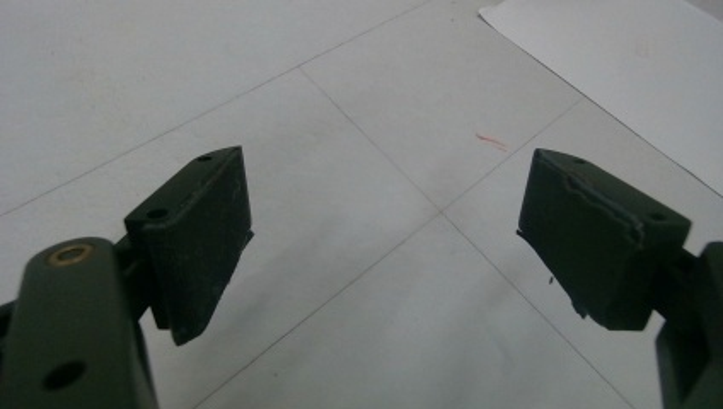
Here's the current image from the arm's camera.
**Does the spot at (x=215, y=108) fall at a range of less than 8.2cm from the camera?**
No

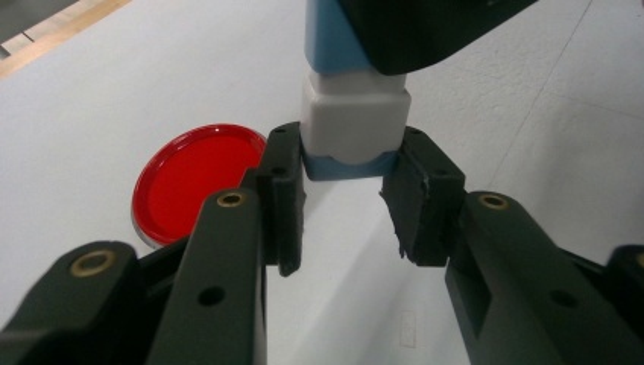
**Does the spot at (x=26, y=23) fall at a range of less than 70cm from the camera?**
No

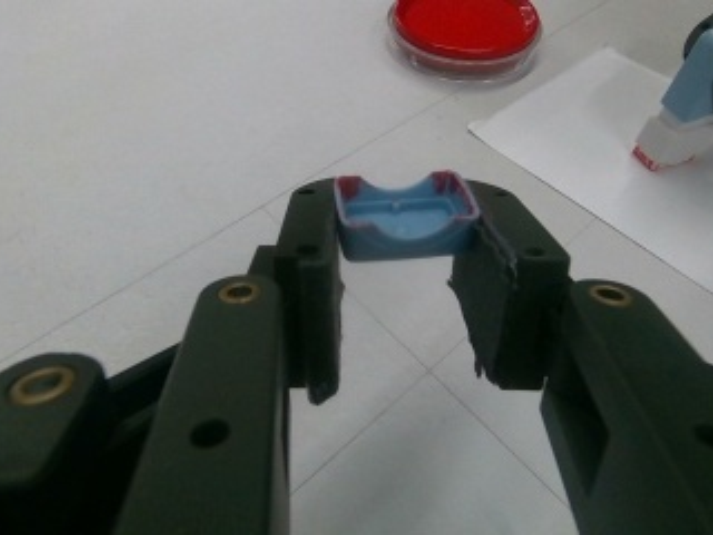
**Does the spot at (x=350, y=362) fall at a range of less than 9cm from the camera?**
No

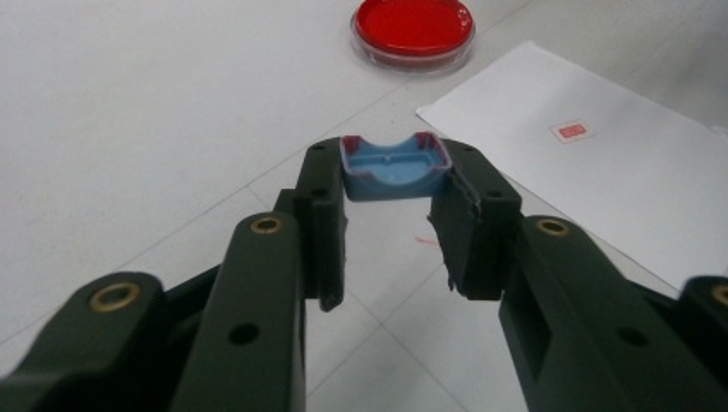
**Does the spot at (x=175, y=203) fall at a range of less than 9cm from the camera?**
No

